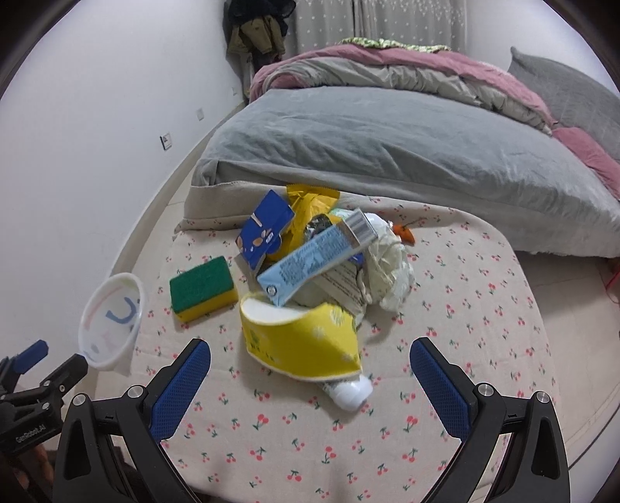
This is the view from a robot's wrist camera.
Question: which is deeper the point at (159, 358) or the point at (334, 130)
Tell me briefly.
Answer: The point at (334, 130), by depth.

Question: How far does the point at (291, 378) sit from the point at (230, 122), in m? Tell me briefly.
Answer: My estimate is 0.424 meters.

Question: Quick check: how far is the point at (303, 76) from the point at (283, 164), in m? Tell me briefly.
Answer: roughly 0.706 meters

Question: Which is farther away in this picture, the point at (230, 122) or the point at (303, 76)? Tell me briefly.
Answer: That's the point at (303, 76).

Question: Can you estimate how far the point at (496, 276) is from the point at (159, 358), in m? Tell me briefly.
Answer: I'd say 0.477 meters.

